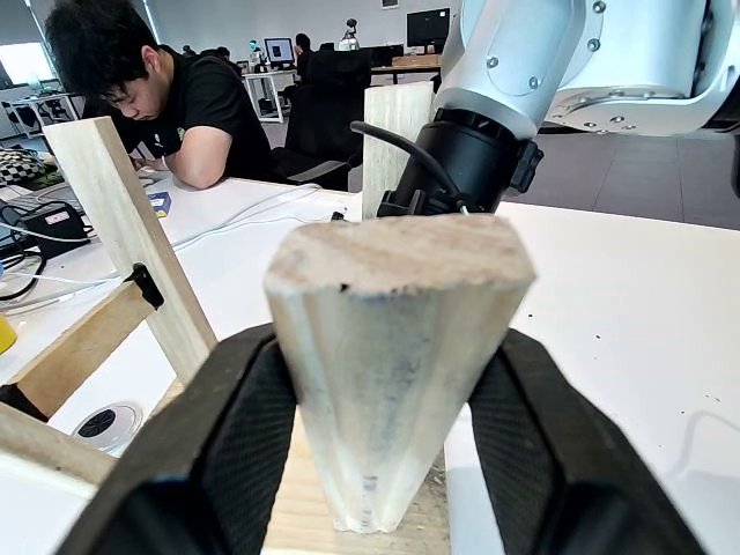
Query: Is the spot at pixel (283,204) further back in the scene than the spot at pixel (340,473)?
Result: Yes
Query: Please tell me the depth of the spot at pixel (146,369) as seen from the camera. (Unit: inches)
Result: 14.3
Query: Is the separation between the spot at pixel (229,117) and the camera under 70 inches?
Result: Yes
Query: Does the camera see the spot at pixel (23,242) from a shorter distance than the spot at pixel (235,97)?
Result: Yes
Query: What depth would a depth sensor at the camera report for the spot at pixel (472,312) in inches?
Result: 2.4
